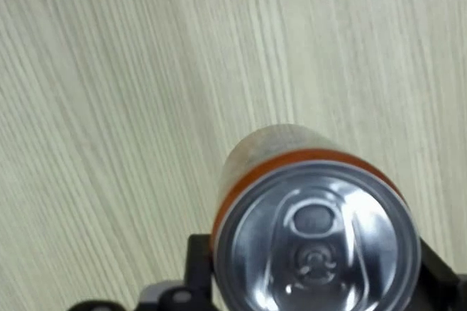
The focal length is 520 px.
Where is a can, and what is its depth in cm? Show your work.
Location: (314, 230)
Edges: (218, 195), (406, 303)
Size in pixels = sqrt((406 - 218)^2 + (303 - 195)^2) = 217 px
Physical size: about 6.0 cm
Distance = focal length * physical size / size in pixels = 520 * 6.0 / 217 = 14.4 cm
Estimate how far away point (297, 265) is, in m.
0.146
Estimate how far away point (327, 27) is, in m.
0.337
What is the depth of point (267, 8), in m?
0.333
